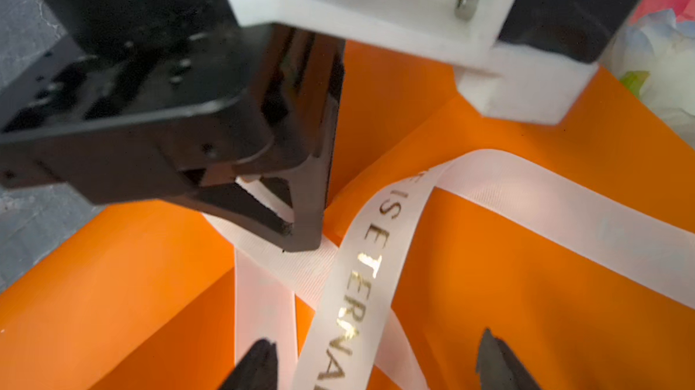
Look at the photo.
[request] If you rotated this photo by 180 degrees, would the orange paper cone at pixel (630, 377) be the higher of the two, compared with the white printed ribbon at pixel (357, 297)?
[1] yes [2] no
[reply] [1] yes
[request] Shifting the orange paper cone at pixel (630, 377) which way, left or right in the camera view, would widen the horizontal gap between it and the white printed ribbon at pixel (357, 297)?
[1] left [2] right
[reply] [2] right
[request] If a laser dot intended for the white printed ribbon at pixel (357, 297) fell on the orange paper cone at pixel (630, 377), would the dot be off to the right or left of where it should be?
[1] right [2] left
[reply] [1] right
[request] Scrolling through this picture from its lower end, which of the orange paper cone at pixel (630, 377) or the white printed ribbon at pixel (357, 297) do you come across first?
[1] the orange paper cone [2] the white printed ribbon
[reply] [1] the orange paper cone
